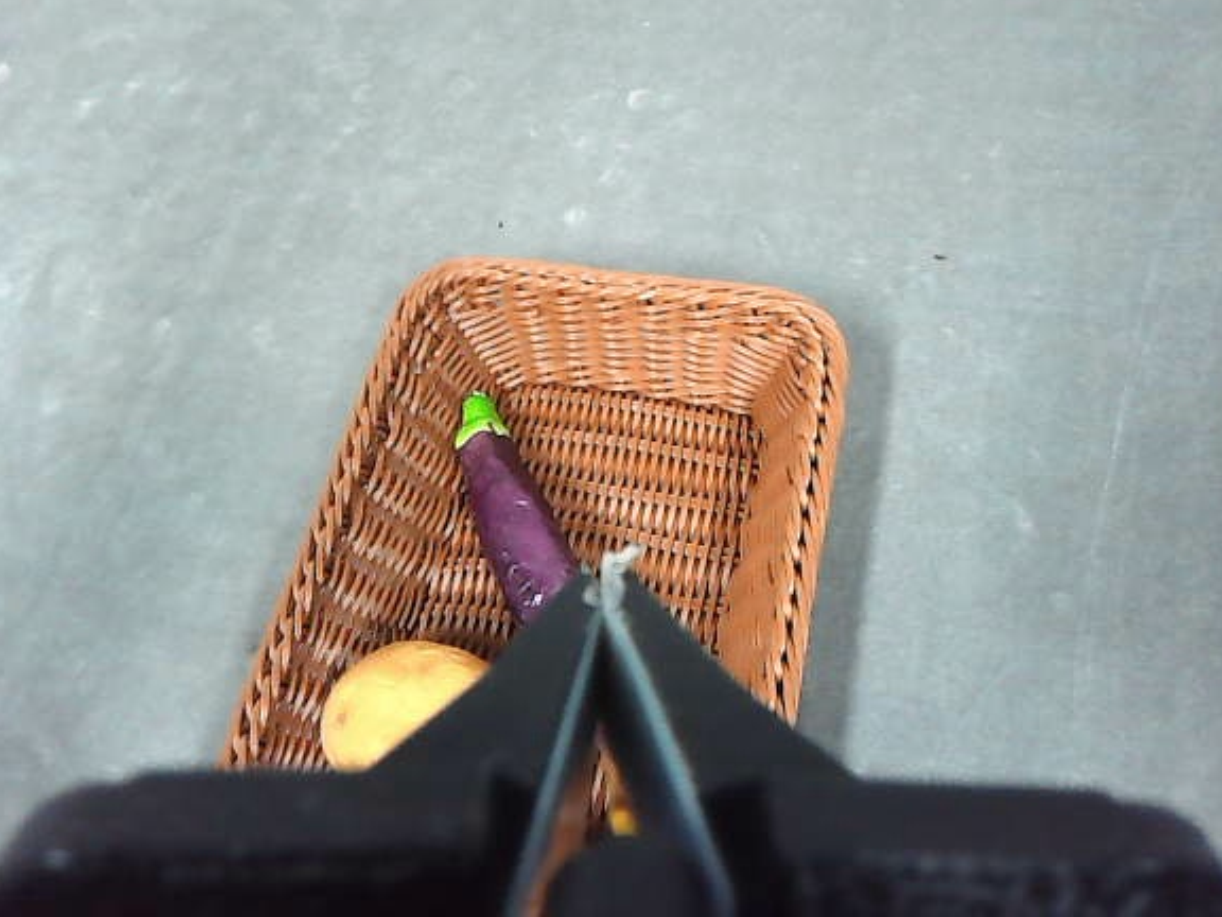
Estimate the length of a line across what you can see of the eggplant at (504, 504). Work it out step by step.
True span ≈ 2.7 cm
Opposite edges: (476, 518), (535, 489)
Span in the image = √((535 − 476)² + (518 − 489)²) = 66 px
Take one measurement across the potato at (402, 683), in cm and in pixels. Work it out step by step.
True span ≈ 5.6 cm
Opposite edges: (323, 747), (449, 646)
Span in the image = √((449 − 323)² + (747 − 646)²) = 161 px
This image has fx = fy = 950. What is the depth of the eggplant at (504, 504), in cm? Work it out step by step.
Distance from the camera = focal length × true span / span in the image = 950 × 2.7 / 66 = 38.9 cm
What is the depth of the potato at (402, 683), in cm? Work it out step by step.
Distance from the camera = focal length × true span / span in the image = 950 × 5.6 / 161 = 33.0 cm
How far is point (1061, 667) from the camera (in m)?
0.374
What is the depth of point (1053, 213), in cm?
46.4
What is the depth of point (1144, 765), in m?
0.355
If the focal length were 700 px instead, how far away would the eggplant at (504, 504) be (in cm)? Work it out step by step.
Distance from the camera = focal length × true span / span in the image = 700 × 2.7 / 66 = 28.6 cm
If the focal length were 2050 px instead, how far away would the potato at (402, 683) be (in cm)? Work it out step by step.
Distance from the camera = focal length × true span / span in the image = 2050 × 5.6 / 161 = 71.3 cm
